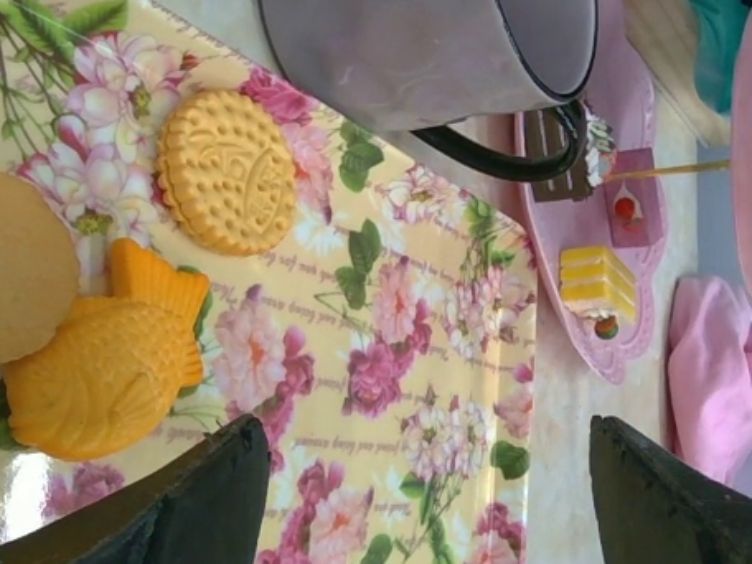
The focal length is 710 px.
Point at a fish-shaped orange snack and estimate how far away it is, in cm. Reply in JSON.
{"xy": [98, 383], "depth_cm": 16.3}
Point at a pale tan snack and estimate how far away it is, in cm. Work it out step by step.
Pixel: (223, 150)
Edge pixels: (227, 91), (227, 253)
Span in pixels = 253 - 91 = 162 px
True span ≈ 4.8 cm
Distance from the camera = focal length × true span / span in pixels = 710 × 4.8 / 162 = 21.0 cm
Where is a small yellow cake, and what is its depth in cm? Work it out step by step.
Pixel: (597, 287)
Edge pixels: (598, 246), (598, 319)
Span in pixels = 319 - 246 = 73 px
True span ≈ 4.1 cm
Distance from the camera = focal length × true span / span in pixels = 710 × 4.1 / 73 = 39.9 cm
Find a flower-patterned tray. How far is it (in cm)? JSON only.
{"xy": [15, 68], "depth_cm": 16.7}
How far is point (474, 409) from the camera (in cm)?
34.3
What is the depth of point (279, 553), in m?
0.233
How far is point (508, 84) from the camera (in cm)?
21.3
